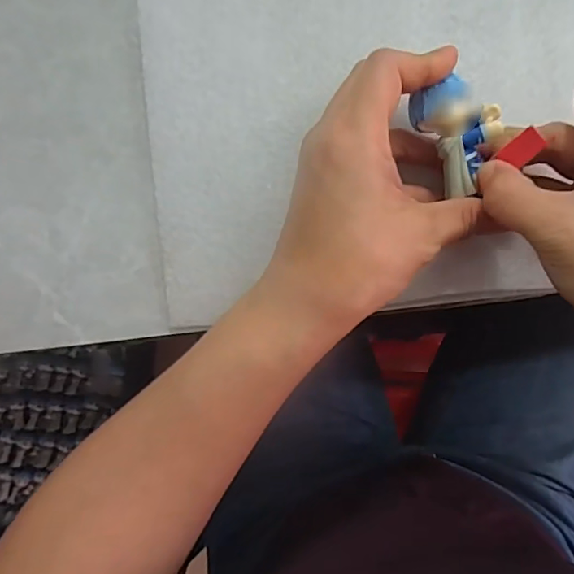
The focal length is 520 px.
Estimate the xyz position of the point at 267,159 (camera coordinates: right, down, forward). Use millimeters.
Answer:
(-7, -60, 259)

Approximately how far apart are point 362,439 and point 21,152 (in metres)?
0.319

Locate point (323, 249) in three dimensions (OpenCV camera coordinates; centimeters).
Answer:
(1.5, -1.4, 20.0)

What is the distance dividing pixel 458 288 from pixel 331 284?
0.290ft

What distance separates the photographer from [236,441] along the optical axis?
0.749ft

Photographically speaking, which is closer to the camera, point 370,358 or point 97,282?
point 97,282

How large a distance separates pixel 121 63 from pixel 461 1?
0.170 meters

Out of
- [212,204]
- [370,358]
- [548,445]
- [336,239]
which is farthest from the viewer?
[370,358]

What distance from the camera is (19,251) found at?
268 mm

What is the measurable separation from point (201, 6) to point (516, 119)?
0.531ft

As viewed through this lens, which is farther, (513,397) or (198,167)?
(513,397)

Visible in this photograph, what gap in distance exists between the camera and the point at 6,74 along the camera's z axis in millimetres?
274

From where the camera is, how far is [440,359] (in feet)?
1.691

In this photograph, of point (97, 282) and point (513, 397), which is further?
point (513, 397)

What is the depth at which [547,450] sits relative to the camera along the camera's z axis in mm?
410

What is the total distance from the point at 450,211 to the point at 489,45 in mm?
106

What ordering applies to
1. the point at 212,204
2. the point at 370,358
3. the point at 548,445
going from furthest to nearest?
the point at 370,358 → the point at 548,445 → the point at 212,204

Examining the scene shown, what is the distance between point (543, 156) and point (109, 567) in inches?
9.97

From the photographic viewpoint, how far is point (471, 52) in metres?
0.260

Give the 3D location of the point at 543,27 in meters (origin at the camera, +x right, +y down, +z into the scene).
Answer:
(0.135, -0.136, 0.259)

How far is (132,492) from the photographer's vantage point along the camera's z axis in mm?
221

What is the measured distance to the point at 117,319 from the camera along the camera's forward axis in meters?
0.265

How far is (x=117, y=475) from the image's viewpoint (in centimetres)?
22.3
